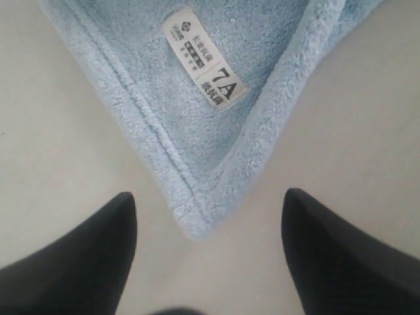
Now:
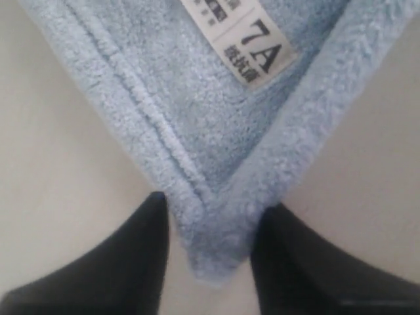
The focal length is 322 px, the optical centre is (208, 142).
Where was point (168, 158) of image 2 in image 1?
[164, 153]
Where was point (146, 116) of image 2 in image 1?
[150, 125]
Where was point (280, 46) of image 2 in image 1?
[236, 83]
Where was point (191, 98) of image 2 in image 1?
[180, 113]
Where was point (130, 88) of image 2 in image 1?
[140, 107]
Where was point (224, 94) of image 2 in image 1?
[201, 112]
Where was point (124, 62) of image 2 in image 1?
[137, 90]
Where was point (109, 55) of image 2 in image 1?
[127, 85]
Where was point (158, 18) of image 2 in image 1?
[161, 64]
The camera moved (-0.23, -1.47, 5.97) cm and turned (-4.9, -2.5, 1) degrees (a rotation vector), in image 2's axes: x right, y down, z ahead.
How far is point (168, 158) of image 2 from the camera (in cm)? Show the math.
Match in image 1: (164, 153)
Lens distortion: small
Without the rotation = (164, 153) rotated by (4.9, 2.5, -1) degrees = (178, 126)
Shift in y = 126 - 158 = -32 px
Pixels from centre = 126 - 142 = -16 px
Depth = (focal length * move down - pixels from centre * move ahead) / shift = (322 * (-1.47) - (-16) * 5.97) / (-32) = (-473.34 - (-95.52)) / (-32) = -377.82 / (-32) = 11.8 cm
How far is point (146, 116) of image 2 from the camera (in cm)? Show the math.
Match in image 1: (150, 125)
Lens distortion: small
Without the rotation = (150, 125) rotated by (4.9, 2.5, -1) degrees = (163, 98)
Shift in y = 98 - 116 = -18 px
Pixels from centre = 98 - 142 = -44 px
Depth = (focal length * move down - pixels from centre * move ahead) / shift = (322 * (-1.47) - (-44) * 5.97) / (-18) = (-473.34 - (-262.68)) / (-18) = -210.66 / (-18) = 11.7 cm
